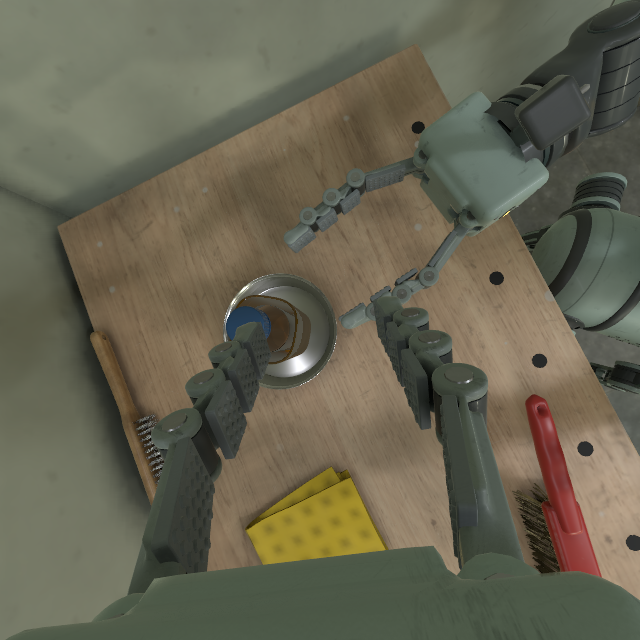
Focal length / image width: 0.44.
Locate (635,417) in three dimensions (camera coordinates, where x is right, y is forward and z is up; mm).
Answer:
(1210, 1160, -374)

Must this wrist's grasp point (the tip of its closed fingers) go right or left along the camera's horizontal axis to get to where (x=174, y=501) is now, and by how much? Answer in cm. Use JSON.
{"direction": "left", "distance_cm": 3.4}

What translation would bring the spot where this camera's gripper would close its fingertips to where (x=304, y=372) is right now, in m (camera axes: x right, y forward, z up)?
(-0.021, 0.263, -0.060)

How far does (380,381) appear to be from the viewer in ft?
1.354

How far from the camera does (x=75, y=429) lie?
38.8cm

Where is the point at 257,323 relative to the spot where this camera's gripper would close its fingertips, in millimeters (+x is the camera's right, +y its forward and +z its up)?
(-33, 12, 10)

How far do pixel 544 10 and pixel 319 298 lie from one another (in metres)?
0.695

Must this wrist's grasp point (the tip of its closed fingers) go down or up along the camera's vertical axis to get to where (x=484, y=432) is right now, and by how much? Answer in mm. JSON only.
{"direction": "down", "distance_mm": 17}

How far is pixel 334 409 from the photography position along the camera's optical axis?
1.366 feet

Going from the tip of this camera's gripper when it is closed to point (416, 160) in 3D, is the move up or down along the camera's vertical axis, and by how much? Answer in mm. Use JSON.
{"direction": "up", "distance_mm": 134}

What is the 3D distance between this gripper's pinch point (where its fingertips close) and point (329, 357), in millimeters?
235

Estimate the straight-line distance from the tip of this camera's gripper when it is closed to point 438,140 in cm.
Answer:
17.7

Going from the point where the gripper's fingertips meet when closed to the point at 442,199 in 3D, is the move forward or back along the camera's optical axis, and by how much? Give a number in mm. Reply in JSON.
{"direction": "forward", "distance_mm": 90}

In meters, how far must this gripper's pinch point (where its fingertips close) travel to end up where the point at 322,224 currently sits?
0.136

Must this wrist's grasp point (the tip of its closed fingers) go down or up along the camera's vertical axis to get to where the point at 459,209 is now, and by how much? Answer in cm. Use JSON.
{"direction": "up", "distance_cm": 9.4}

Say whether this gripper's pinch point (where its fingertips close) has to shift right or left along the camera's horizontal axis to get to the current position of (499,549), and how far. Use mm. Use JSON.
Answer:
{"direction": "right", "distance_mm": 32}

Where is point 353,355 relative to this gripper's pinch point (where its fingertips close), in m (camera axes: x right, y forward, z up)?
(0.046, 0.270, -0.037)

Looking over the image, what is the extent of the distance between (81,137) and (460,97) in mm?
756

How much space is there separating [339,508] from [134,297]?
1.381 feet

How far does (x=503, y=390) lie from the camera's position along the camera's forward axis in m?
0.395
